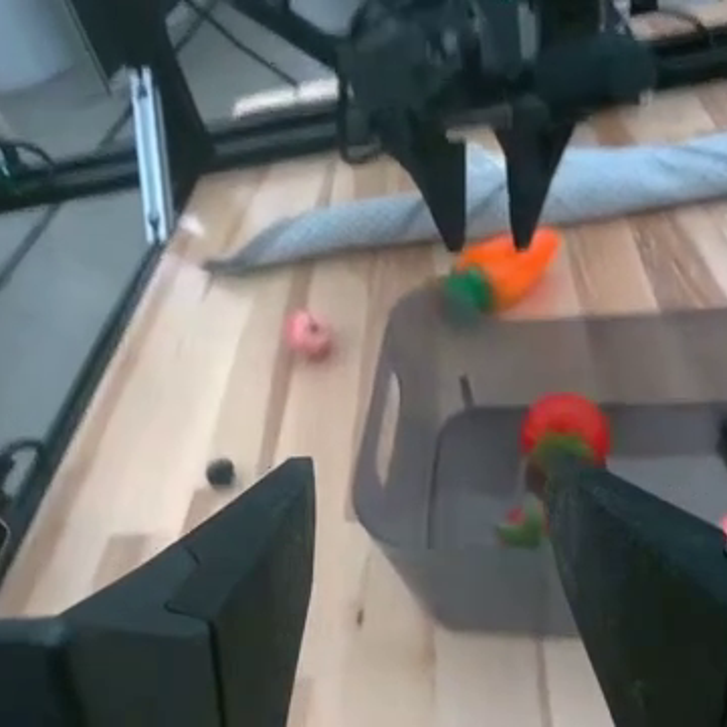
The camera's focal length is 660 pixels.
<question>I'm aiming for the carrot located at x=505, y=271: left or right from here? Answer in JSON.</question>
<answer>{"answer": "right"}</answer>
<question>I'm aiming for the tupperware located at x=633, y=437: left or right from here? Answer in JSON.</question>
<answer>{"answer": "right"}</answer>
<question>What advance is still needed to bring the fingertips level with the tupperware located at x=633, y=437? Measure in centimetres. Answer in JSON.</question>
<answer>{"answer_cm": 19.0}</answer>
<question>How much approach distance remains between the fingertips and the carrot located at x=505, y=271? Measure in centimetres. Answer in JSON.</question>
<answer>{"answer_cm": 29.0}</answer>
